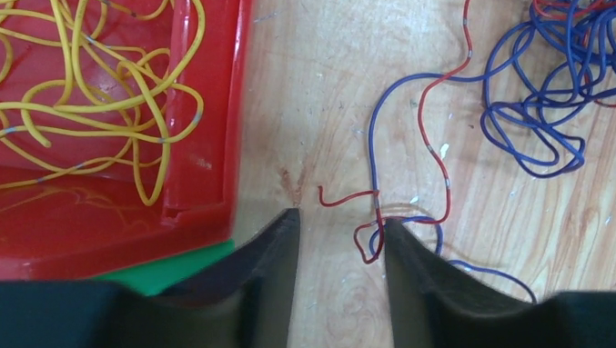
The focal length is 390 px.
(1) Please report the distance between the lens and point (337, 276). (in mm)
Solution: approx. 187 mm
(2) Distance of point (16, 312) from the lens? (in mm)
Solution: approx. 35 mm
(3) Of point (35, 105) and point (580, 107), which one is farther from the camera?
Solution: point (580, 107)
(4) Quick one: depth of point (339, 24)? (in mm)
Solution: approx. 163 mm
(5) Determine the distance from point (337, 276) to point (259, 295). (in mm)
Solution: approx. 112 mm
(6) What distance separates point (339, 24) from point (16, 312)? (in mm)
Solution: approx. 153 mm
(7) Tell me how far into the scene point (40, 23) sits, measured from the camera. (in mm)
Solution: approx. 159 mm
